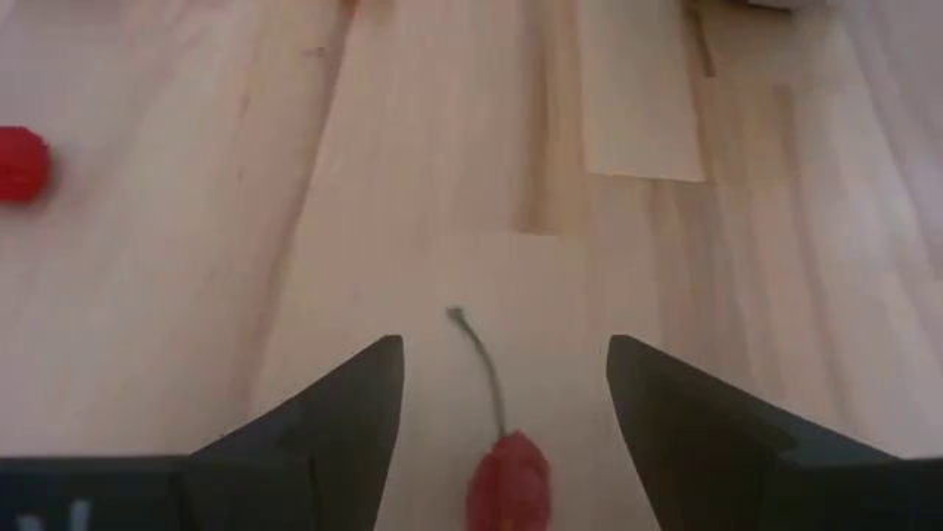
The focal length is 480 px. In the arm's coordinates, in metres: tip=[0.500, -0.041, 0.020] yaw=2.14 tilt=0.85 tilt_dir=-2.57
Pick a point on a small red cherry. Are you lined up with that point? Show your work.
Small red cherry: at (509, 481)
Spot straight below the gripper: (505, 379)
Offset right in the image ≈ -0.001 m
Offset up in the image ≈ -0.027 m
Image right, in the arm's axes = (cos(yaw), sin(yaw)) = (cos(2.14), sin(2.14)) = (-0.539, 0.842)
Image up, in the arm's axes = (-sin(yaw), cos(yaw)) = (-0.842, -0.539)
Move = offset right × image right + offset up × image up = -0.001 × (-0.539, 0.842) + (-0.027) × (-0.842, -0.539) = (0.023, 0.014) m
New position = tip + move = (0.500, -0.041) + (0.023, 0.014) = (0.523, -0.027) m
Distance to move = √(0.023² + 0.014²) = 0.027 m
Lined up (within 0.02 m)? 0.027 ≥ 0.02, so no
